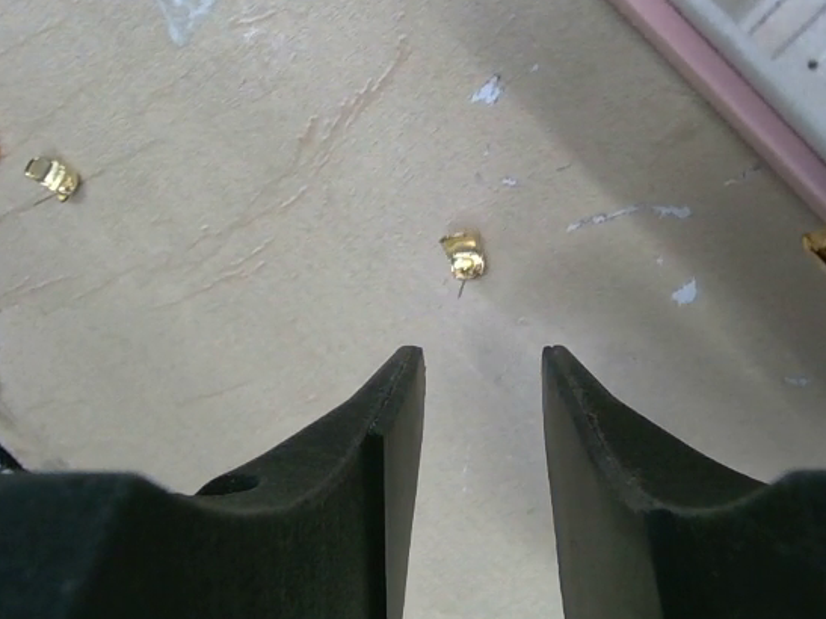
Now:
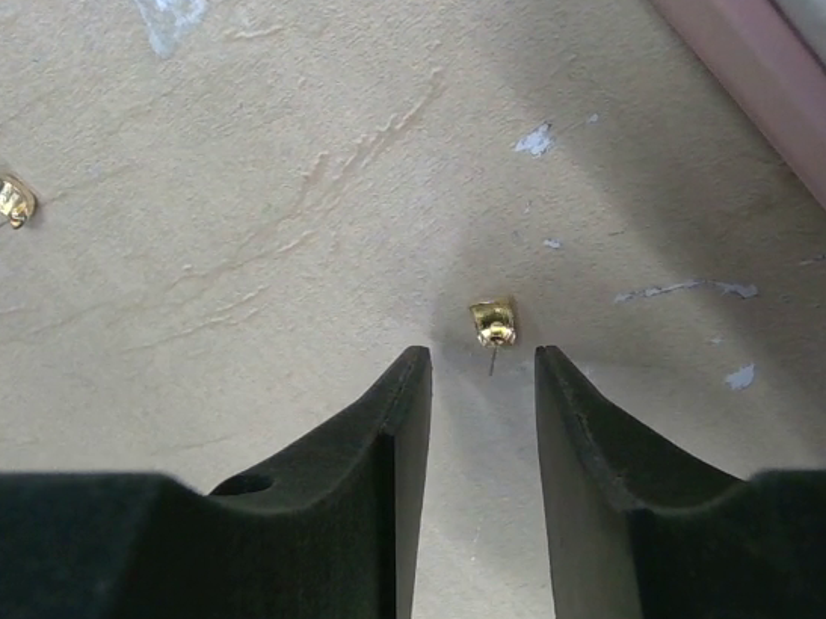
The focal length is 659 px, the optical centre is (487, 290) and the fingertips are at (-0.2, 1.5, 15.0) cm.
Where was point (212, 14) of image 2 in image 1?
[218, 5]
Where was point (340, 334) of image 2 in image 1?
[335, 278]
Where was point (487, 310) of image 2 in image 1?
[457, 243]
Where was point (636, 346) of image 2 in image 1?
[589, 270]
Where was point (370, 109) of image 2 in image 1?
[350, 75]
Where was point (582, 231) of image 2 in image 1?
[533, 168]
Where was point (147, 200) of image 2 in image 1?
[170, 169]
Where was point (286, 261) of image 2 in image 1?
[287, 216]
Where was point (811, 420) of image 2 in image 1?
[753, 330]
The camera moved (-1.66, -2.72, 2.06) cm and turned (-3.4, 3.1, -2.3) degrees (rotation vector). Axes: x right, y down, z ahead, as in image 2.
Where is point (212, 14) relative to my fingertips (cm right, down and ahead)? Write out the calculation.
Match in image 1: (218, 5)
Lens distortion: small
Corrected for the turn = (218, 5) rotated by (3.4, -3.1, 2.3) degrees = (180, -62)
Disparity in y = -62 - 14 = -76 px
Pixels from centre = -62 - 290 = -352 px
Depth = (focal length * move down - pixels from centre * move ahead) / disparity = (659 * (-2.72) - (-352) * 2.06) / (-76) = (-1792.48 - (-725.12)) / (-76) = -1067.36 / (-76) = 14.0 cm
Right of the camera = (x - centre x) * depth / focal length = (212 - 487) * 14.0 / 659 = -5.8 cm
Down from the camera = (y - centre y) * depth / focal length = (14 - 290) * 14.0 / 659 = -5.9 cm
Offset = (right, down, depth) - fingertips = (-5.8, -5.9, 14.0) - (-0.2, 1.5, 15.0) = (-5.6, -7.4, -1.0) cm
If I closed now, would that point be between the fingertips? no
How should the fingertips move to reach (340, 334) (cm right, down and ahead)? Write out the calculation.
Match in image 1: (335, 278)
Lens distortion: small
Corrected for the turn = (335, 278) rotated by (3.4, -3.1, 2.3) degrees = (298, 231)
Disparity in y = 231 - 334 = -103 px
Pixels from centre = 231 - 290 = -59 px
Depth = (focal length * move down - pixels from centre * move ahead) / disparity = (659 * (-2.72) - (-59) * 2.06) / (-103) = (-1792.48 - (-121.54)) / (-103) = -1670.94 / (-103) = 16.2 cm
Right of the camera = (x - centre x) * depth / focal length = (340 - 487) * 16.2 / 659 = -3.6 cm
Down from the camera = (y - centre y) * depth / focal length = (334 - 290) * 16.2 / 659 = 1.1 cm
Offset = (right, down, depth) - fingertips = (-3.6, 1.1, 16.2) - (-0.2, 1.5, 15.0) = (-3.4, -0.4, 1.2) cm
If I closed now, would that point be between the fingertips? maybe
